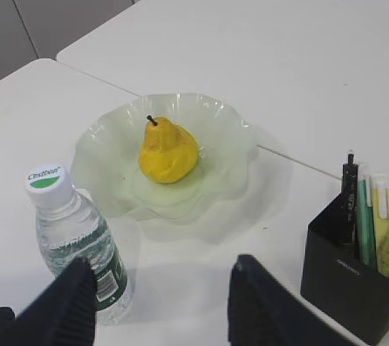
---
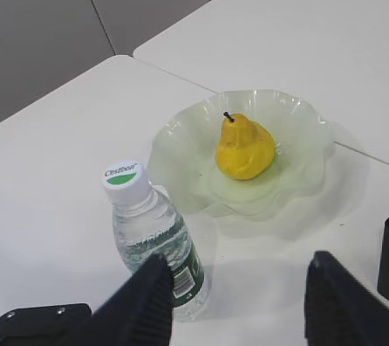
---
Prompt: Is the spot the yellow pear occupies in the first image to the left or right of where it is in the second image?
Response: Left

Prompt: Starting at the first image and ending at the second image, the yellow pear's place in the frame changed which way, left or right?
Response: Right

